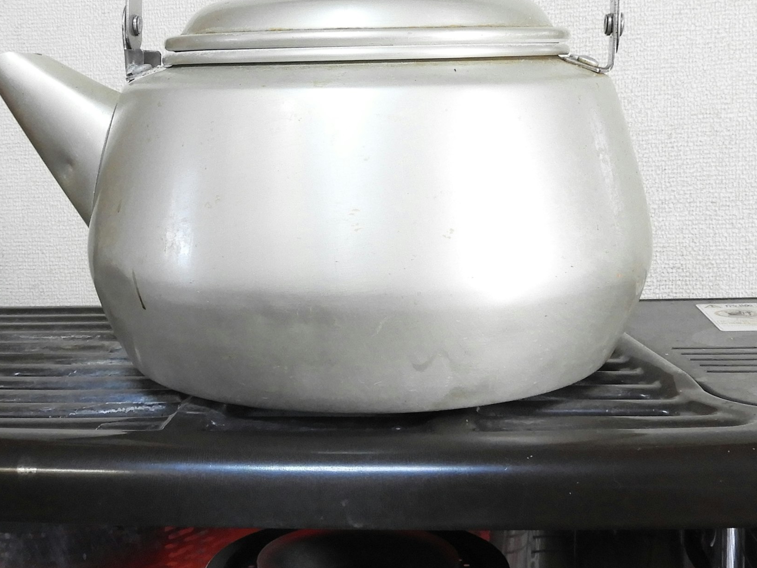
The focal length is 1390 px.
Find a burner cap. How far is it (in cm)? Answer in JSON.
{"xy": [355, 566], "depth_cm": 57.7}
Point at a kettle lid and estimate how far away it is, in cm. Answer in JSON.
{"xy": [366, 15], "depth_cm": 50.8}
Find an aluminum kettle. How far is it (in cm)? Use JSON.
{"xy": [350, 142], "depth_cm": 47.9}
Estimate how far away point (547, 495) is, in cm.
46.4
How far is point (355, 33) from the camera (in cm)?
50.2
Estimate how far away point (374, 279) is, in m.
0.471
